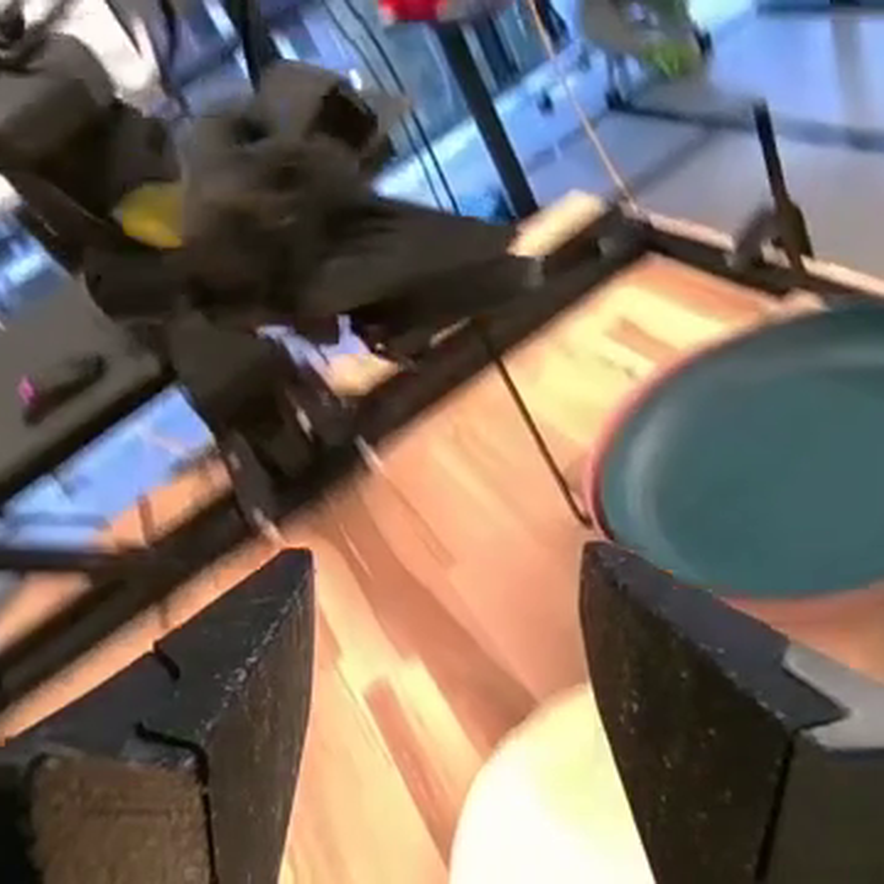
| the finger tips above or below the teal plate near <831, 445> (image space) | below |
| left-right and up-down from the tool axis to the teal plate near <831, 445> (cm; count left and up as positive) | (-21.8, -8.5) |
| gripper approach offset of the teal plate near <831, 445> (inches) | 11.0 |
